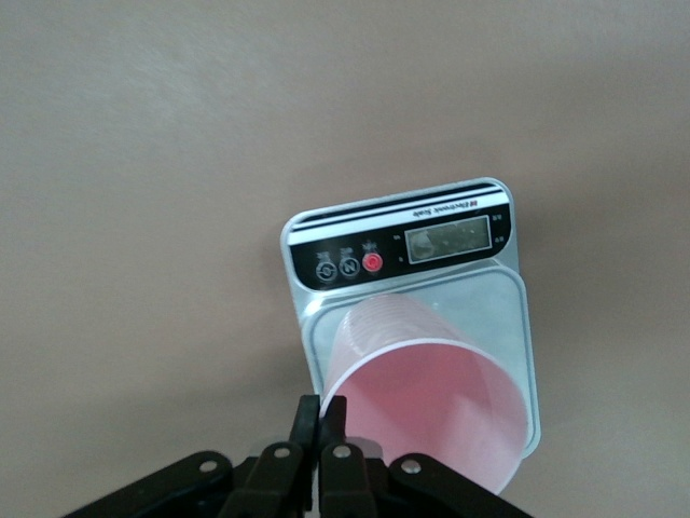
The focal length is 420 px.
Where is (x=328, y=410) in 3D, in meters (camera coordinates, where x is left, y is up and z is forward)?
(0.007, -0.052, 0.147)

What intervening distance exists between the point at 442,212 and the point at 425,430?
122 mm

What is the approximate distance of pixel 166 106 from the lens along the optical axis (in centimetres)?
24.3

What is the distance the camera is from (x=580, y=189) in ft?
0.931

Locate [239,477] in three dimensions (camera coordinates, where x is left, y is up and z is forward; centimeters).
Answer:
(3.0, -5.9, 11.4)

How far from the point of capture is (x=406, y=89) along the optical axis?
25.5cm

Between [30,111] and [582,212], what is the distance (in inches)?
13.83

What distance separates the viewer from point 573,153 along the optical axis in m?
0.277

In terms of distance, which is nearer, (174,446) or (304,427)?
(304,427)

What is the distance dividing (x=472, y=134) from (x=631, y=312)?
0.185 meters

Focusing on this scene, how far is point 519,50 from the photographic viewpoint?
0.843 feet

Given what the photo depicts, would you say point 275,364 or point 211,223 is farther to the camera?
point 275,364

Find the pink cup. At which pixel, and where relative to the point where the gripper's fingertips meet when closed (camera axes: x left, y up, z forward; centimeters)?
(426, 400), offset (-5.1, -0.9, 5.3)

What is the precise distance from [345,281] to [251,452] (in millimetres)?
151

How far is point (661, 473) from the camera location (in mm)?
353

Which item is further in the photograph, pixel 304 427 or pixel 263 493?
pixel 304 427

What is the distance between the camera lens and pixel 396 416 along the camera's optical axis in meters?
0.218

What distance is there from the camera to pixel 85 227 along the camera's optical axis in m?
0.255
